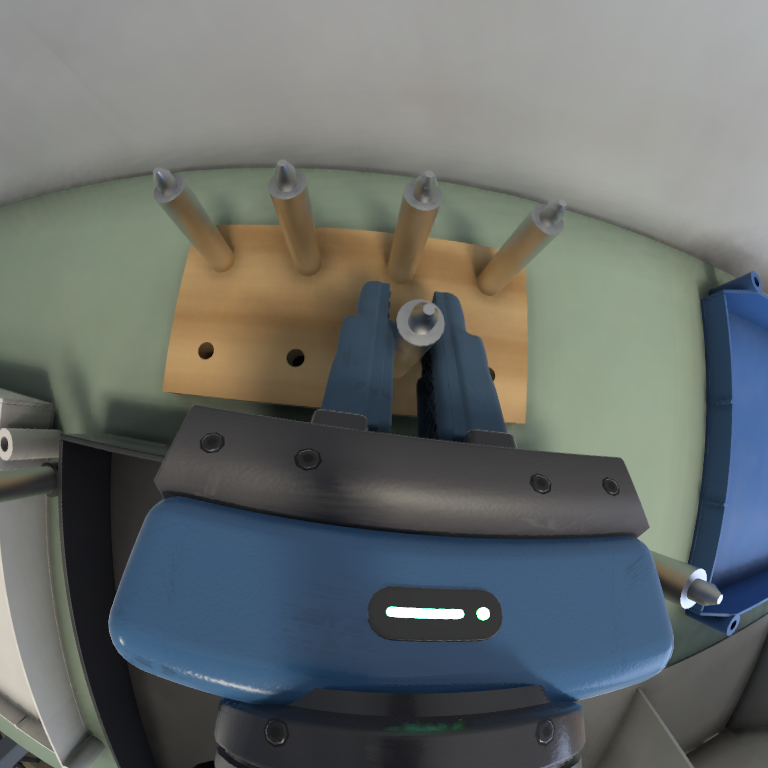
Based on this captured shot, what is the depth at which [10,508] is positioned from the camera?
0.134 m

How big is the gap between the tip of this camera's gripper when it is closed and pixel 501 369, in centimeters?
6.5

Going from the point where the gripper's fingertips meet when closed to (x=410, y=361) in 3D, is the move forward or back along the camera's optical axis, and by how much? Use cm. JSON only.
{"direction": "back", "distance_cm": 2.1}

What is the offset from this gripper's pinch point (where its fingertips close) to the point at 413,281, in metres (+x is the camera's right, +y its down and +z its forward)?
(0.006, -0.025, 0.037)

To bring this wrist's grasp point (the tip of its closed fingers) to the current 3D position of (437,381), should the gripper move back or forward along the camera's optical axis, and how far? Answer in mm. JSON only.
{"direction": "back", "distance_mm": 49}

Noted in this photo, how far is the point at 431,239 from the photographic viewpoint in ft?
0.627

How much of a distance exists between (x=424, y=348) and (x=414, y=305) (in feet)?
0.042

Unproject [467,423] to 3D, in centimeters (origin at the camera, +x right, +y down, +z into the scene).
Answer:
(2.0, 0.9, 8.8)

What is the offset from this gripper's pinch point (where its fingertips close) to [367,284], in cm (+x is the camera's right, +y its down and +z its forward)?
(-1.5, -1.0, -1.4)

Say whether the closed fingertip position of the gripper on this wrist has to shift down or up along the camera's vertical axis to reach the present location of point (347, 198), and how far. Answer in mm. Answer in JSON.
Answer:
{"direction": "up", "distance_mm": 87}

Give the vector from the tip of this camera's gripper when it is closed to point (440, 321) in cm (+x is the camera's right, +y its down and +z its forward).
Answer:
(0.7, 1.0, -4.5)

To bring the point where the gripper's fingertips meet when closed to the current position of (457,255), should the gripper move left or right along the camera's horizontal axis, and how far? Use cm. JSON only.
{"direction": "right", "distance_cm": 3.1}

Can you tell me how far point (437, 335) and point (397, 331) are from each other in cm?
1.2

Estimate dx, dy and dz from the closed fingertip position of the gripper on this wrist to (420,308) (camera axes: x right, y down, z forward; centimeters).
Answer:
(0.0, 0.8, -5.6)

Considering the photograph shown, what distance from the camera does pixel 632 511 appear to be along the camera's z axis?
0.201ft

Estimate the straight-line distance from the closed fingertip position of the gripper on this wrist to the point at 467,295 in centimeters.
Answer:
5.5

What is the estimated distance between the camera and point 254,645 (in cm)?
3.7

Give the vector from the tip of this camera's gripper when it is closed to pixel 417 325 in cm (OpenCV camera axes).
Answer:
(0.0, 1.2, -5.3)

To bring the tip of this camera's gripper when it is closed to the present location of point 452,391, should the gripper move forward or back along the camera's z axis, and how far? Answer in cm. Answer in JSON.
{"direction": "back", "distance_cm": 5.3}

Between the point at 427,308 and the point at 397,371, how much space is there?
0.062m
